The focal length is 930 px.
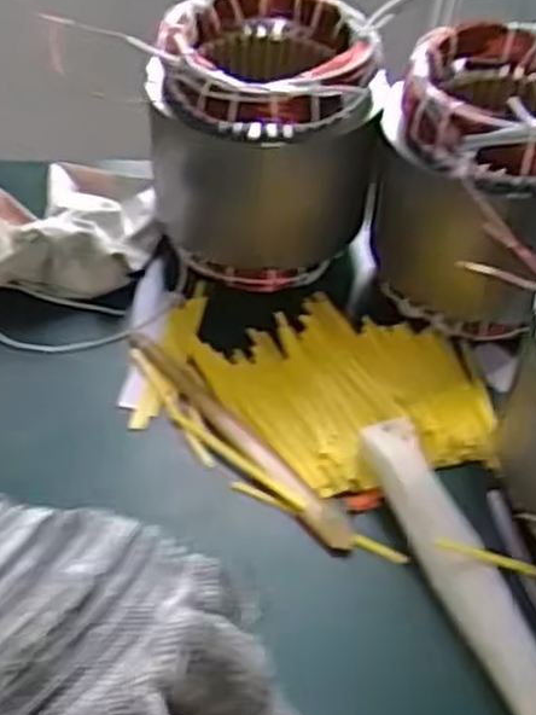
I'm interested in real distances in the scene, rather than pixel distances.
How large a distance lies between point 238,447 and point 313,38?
294mm

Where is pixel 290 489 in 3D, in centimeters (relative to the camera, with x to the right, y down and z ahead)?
(1.3, 7.8, 54.6)

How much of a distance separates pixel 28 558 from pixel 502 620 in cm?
33.4

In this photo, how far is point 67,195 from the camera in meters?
0.736

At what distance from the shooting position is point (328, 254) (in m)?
0.656

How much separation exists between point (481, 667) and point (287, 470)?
0.158 meters

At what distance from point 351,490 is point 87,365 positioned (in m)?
0.202

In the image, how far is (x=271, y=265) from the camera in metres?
0.644

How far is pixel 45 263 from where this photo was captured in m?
0.635

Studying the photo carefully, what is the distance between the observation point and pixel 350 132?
1.937ft

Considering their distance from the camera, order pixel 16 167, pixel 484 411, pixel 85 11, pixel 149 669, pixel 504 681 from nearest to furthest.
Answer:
pixel 149 669 < pixel 504 681 < pixel 484 411 < pixel 16 167 < pixel 85 11

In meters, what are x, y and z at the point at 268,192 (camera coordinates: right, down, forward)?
(0.000, -0.106, 0.601)

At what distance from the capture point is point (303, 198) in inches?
23.87

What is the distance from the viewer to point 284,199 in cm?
60.4

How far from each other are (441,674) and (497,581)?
0.057 metres

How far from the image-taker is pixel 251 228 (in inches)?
24.62

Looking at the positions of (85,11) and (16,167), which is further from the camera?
(85,11)

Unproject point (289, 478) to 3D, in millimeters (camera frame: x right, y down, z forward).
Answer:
(13, 72, 550)

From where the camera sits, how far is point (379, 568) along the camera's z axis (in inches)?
20.33

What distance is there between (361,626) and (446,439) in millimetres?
131

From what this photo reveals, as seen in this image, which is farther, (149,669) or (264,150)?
(264,150)

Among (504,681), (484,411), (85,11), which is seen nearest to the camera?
(504,681)

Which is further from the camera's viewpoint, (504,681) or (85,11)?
(85,11)
